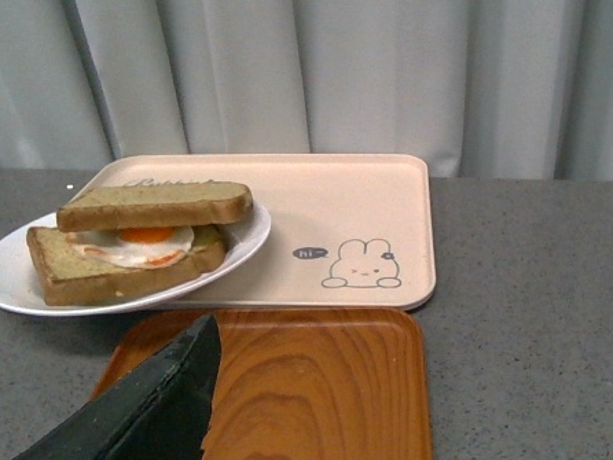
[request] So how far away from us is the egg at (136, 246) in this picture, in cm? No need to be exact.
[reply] about 43 cm
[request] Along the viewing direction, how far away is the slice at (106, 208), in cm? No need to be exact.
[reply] about 42 cm
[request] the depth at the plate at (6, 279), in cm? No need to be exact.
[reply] about 43 cm
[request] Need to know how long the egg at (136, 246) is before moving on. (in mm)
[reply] about 88 mm
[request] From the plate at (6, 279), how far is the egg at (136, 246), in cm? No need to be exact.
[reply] about 11 cm
